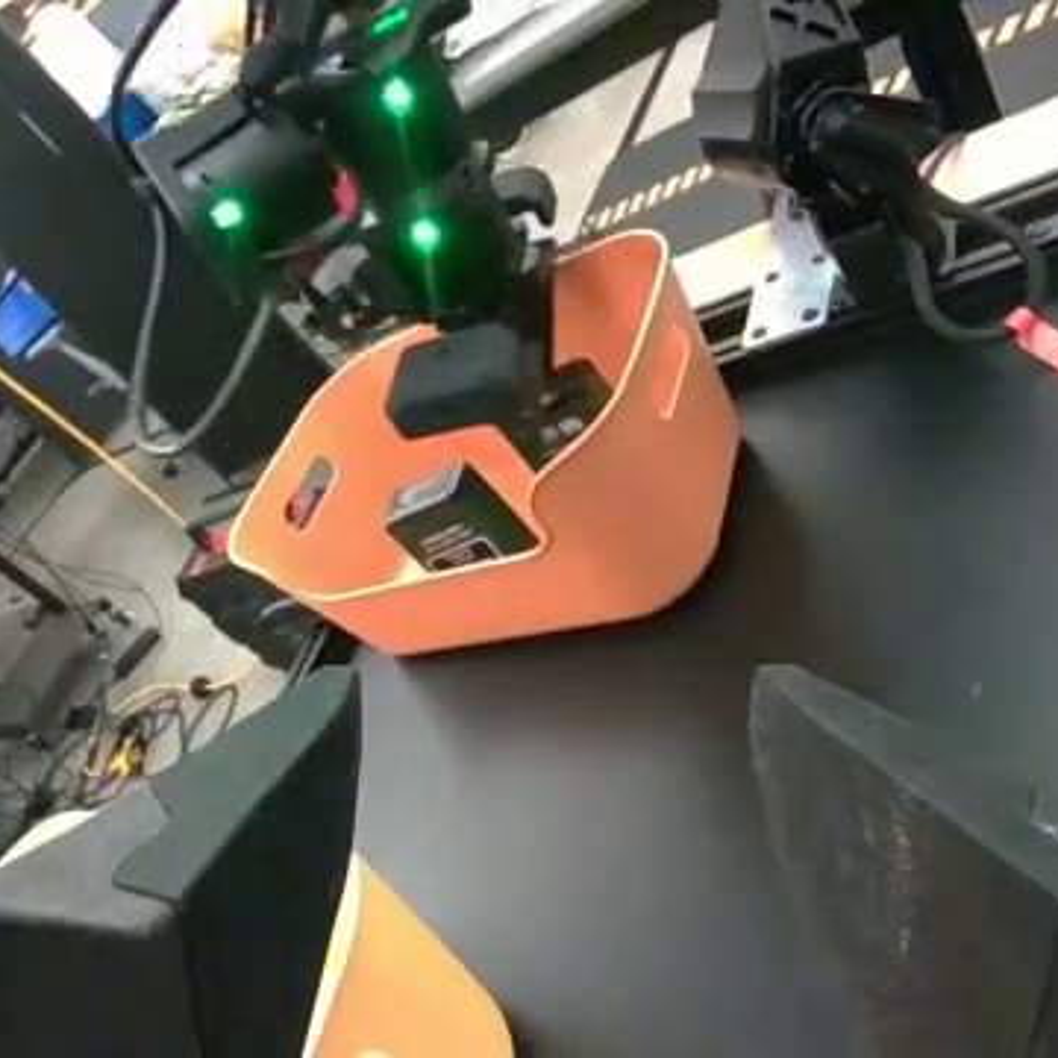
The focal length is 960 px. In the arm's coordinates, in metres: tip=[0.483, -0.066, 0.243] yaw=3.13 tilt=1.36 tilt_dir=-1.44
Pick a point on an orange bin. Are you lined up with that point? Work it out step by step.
Orange bin: at (624, 501)
Going straight down, the gripper lands: below the image
Offset right in the image ~ -0.034 m
Offset up in the image ~ 0.276 m
Image right, in the arm's axes = (cos(yaw), sin(yaw)) = (cos(3.13), sin(3.13)) = (-1.000, 0.012)
Image up, in the arm's axes = (-sin(yaw), cos(yaw)) = (-0.012, -1.000)
Move = offset right * image right + offset up * image up = -0.034 * (-1.000, 0.012) + 0.276 * (-0.012, -1.000) = (0.031, -0.276) m
New position = tip + move = (0.483, -0.066) + (0.031, -0.276) = (0.514, -0.342) m
Length of the move = sqrt(0.031**2 + (-0.276)**2) = 0.278 m
Lined up (within 0.02 m)? 0.278 >= 0.02, so no
